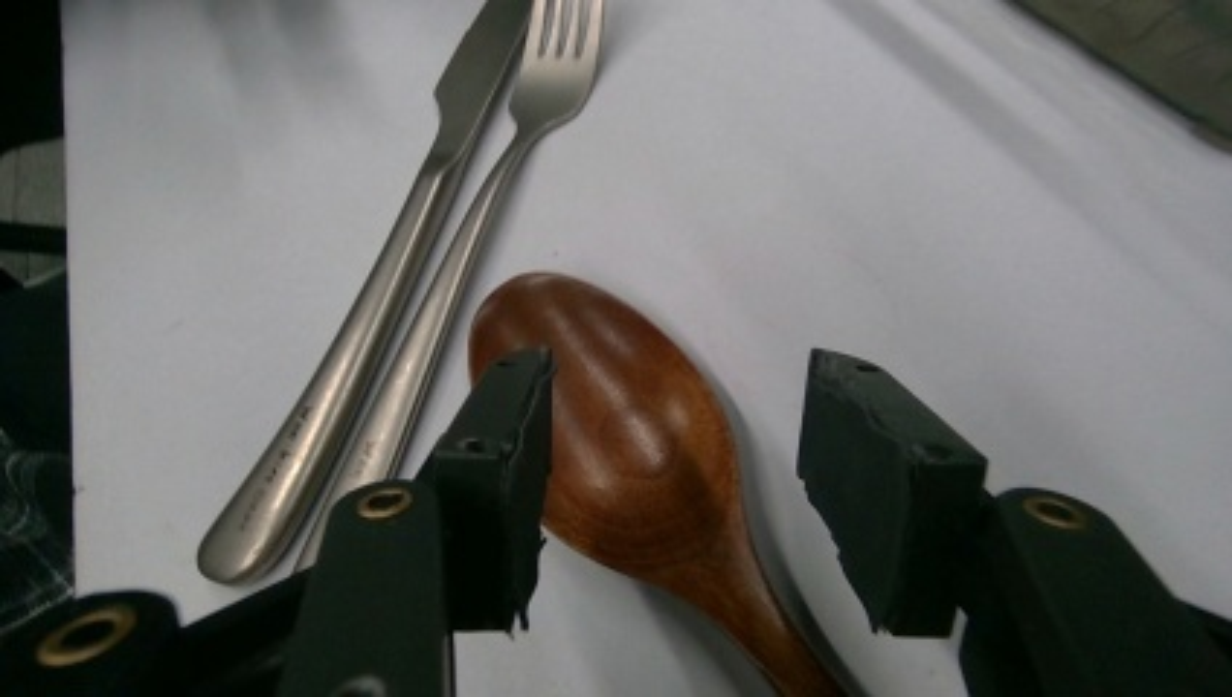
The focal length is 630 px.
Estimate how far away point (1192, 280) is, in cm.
11.7
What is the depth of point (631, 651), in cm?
11.1
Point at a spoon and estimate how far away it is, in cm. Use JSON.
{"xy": [640, 448], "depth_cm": 9.8}
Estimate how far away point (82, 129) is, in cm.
22.6
